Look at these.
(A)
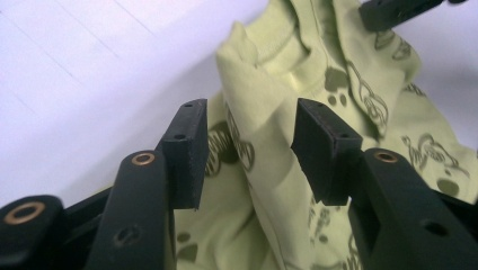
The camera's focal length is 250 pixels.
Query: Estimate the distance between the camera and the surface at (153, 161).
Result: roughly 7.4 cm
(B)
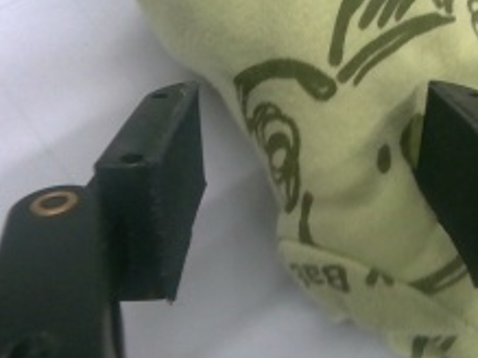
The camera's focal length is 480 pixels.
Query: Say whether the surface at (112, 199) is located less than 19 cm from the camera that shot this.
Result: yes
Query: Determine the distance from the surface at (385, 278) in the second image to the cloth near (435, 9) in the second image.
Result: roughly 5.6 cm
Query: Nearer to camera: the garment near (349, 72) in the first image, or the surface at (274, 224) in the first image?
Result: the surface at (274, 224) in the first image
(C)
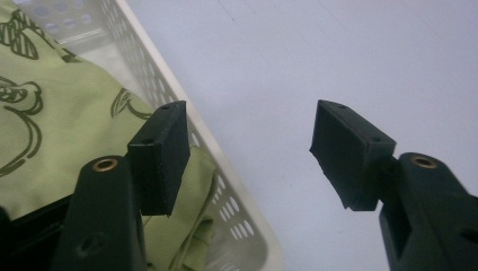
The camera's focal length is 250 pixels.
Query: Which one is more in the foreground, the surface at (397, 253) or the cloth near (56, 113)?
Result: the surface at (397, 253)
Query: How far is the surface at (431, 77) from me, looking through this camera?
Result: roughly 28.7 cm
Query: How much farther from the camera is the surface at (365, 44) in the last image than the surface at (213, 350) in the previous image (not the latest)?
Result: 16.0 cm
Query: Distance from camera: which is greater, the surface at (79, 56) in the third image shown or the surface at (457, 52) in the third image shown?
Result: the surface at (457, 52) in the third image shown
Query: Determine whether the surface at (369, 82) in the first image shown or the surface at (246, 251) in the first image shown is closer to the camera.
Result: the surface at (246, 251) in the first image shown
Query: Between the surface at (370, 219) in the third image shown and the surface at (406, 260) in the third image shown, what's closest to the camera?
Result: the surface at (406, 260) in the third image shown
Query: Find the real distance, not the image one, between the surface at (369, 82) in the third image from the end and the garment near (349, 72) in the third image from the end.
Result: roughly 2.0 cm
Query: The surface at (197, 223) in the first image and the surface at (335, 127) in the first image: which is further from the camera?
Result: the surface at (197, 223) in the first image
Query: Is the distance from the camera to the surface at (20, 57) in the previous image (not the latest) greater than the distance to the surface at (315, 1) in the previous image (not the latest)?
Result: yes
